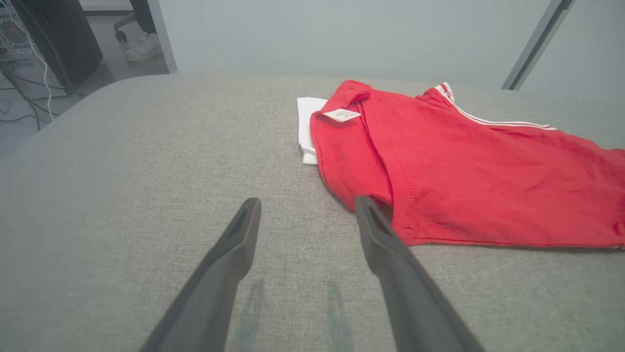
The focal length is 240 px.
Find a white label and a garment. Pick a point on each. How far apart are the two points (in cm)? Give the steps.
White label: pixel (342, 115), depth ≈ 25.0 cm
Garment: pixel (485, 182), depth ≈ 19.8 cm
Gap in the image plane ≈ 13.4 cm
Depth gap = 25.0 − 19.8 = 5.2 cm
Distance = √(gap in the image plane² + depth gap²) = √(13.4² + 5.2²) = 14.4 cm
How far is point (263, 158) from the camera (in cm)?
22.4
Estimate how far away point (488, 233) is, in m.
0.169
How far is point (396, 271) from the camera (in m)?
0.069
